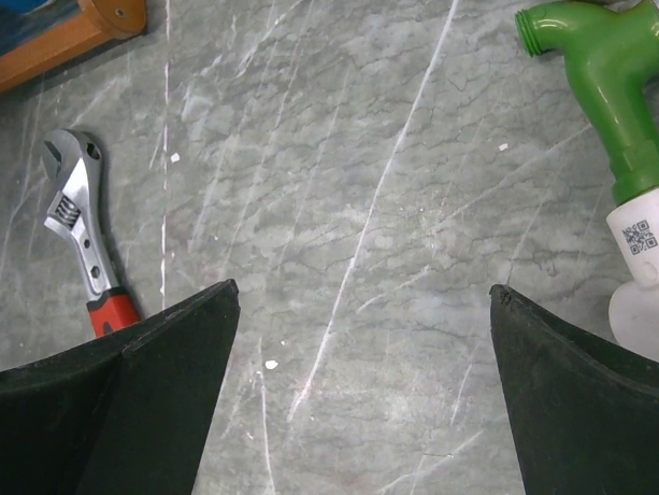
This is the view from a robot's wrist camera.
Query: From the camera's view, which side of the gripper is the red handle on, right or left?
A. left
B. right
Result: A
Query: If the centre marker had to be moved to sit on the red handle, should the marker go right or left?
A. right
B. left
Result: B
